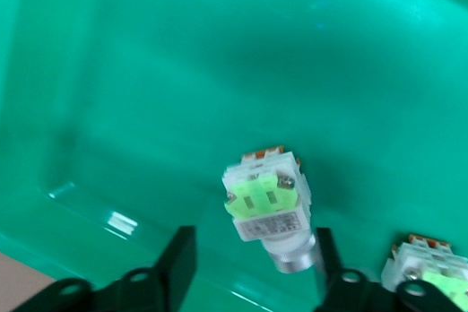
- Work out how far the light green block at pixel <265, 210> is from the camera's viewpoint. Use centimeters. Roughly is fine. Write numbers in words. Don't guess: give "missing" if it isn't shown.
- seventeen centimetres
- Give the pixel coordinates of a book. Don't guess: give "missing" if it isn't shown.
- missing
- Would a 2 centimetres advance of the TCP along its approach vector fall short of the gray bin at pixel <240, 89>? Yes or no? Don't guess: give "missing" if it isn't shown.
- missing
